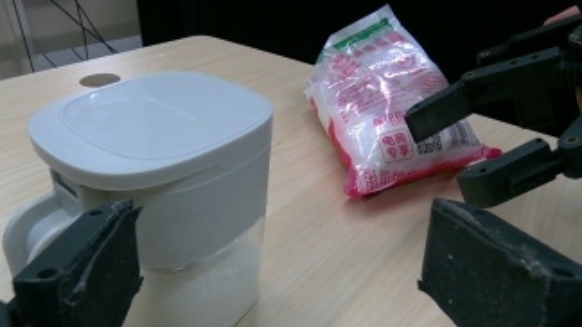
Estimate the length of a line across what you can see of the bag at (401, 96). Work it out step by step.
Actual size ≈ 10.9 cm
Edge pixels: (325, 129), (444, 79)
Size in the image = √((444 − 325)² + (129 − 79)²) = 129 px
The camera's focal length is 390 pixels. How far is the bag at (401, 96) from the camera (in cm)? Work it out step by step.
Distance = focal length × actual size ÷ size in the image = 390 × 10.9 ÷ 129 = 33.0 cm
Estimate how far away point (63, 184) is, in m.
0.140
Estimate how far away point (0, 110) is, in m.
0.410
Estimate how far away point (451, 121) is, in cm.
25.2
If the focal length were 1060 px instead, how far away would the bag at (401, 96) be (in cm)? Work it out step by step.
Distance = focal length × actual size ÷ size in the image = 1060 × 10.9 ÷ 129 = 89.6 cm
